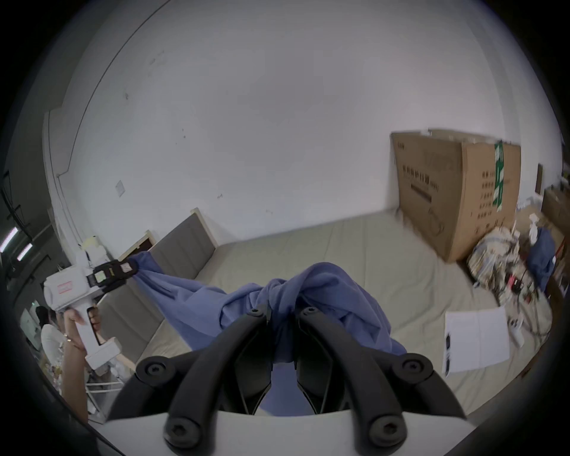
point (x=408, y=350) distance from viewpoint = 0.32 m
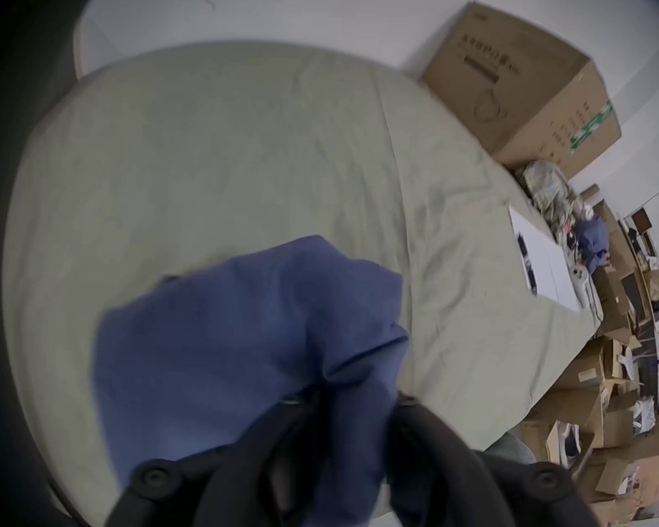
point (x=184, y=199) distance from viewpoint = 0.22 m
